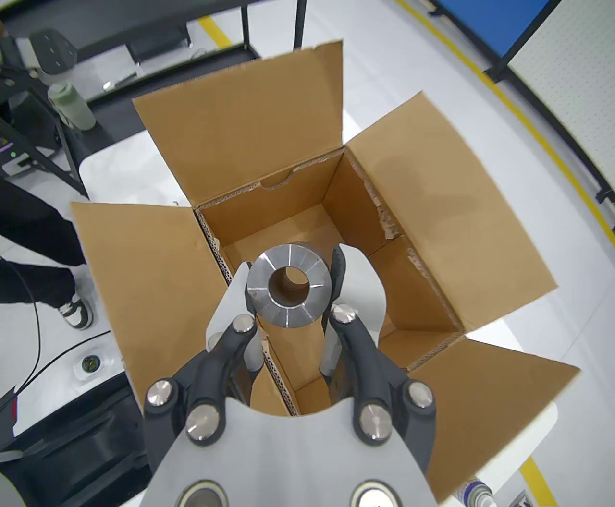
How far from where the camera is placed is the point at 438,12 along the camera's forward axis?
1.729 metres

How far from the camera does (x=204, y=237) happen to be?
0.928 ft

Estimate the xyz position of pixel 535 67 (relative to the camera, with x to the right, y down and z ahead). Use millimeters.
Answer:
(1649, -1315, 1415)

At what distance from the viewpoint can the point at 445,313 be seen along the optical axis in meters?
0.295

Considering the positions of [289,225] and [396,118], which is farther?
[289,225]

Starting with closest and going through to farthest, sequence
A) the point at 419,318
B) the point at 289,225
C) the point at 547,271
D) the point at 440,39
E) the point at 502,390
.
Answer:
the point at 502,390
the point at 547,271
the point at 419,318
the point at 289,225
the point at 440,39

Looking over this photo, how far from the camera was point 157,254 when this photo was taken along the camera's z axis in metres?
0.227

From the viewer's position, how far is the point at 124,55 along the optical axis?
1.287 meters

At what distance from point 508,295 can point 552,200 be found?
6.029ft

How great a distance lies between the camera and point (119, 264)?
199 millimetres

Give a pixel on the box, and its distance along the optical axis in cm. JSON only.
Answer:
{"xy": [268, 119], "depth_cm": 26.7}

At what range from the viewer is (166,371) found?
0.184 meters

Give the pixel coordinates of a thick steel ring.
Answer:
(308, 306)

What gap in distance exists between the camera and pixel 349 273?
0.098 m

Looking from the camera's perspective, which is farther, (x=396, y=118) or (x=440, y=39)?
(x=440, y=39)

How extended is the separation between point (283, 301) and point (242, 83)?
24.1cm

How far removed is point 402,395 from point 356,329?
0.075 feet

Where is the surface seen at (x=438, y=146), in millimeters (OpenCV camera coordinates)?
(181, -140, 297)

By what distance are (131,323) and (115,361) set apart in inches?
24.19
